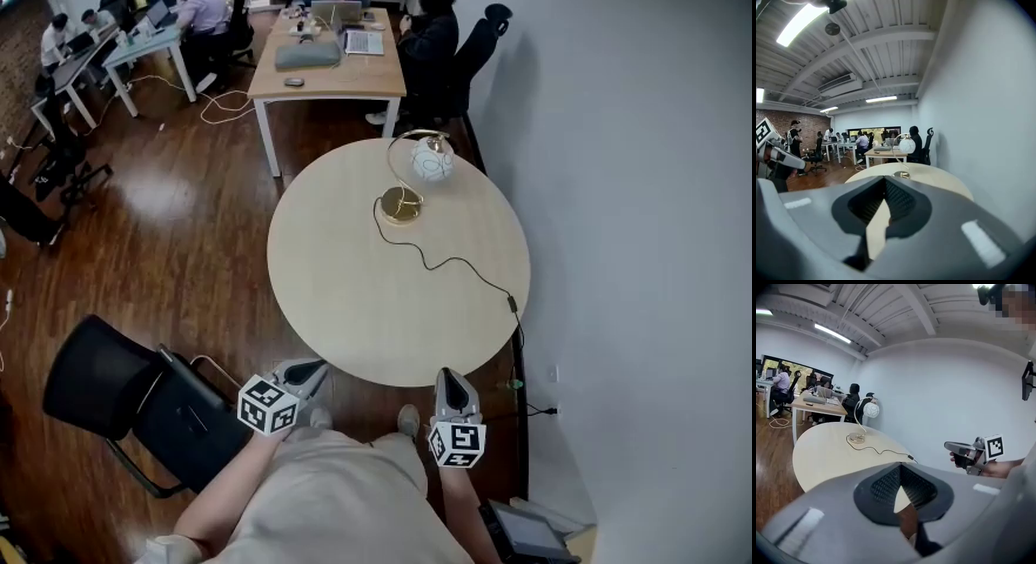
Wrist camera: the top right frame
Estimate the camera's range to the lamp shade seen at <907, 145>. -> ~61.6 cm
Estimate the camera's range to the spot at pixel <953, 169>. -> ~114.5 cm
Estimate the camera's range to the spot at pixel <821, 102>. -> ~251.4 cm
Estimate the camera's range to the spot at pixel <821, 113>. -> ~362.0 cm
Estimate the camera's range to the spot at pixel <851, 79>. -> ~168.1 cm
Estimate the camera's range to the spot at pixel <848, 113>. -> ~425.4 cm
